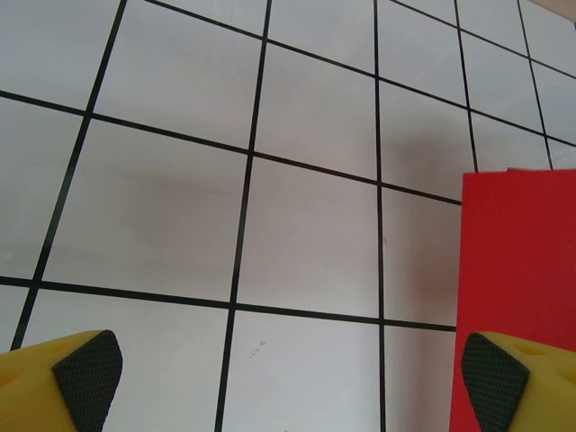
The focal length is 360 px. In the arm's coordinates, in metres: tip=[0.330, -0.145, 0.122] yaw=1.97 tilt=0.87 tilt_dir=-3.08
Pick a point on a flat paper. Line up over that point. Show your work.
Flat paper: at (517, 261)
Going straight down, the gripper lands at: (213, 347)
Error right in the picture ≈ 0.133 m
Error up in the picture ≈ 0.039 m
Picture right, in the arm's axes = (cos(yaw), sin(yaw)) = (cos(1.97), sin(1.97)) = (-0.389, 0.921)
Picture up, in the arm's axes = (-sin(yaw), cos(yaw)) = (-0.921, -0.389)
Move = error right × picture right + error up × picture up = 0.133 × (-0.389, 0.921) + 0.039 × (-0.921, -0.389) = (-0.088, 0.107) m
New position = tip + move = (0.330, -0.145) + (-0.088, 0.107) = (0.242, -0.038) m
Length of the move = √((-0.088)² + 0.107²) = 0.139 m
Already lined up (within 0.02 m)? 0.139 ≥ 0.02, so no
